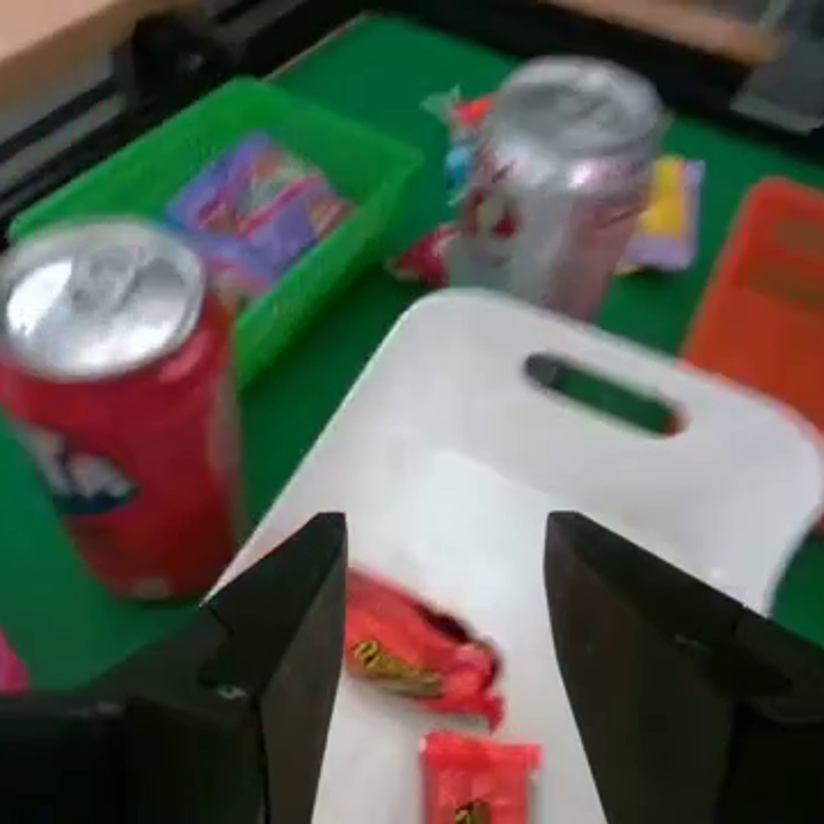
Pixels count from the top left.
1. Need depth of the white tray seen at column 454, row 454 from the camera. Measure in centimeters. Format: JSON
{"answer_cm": 30.4}
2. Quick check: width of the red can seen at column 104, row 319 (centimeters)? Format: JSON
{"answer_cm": 5.7}
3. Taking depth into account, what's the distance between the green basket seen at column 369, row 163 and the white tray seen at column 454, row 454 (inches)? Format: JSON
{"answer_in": 6.0}
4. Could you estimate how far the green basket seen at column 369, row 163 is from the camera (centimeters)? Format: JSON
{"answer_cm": 35.8}
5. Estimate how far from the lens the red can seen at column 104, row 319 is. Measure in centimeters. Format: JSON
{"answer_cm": 18.1}
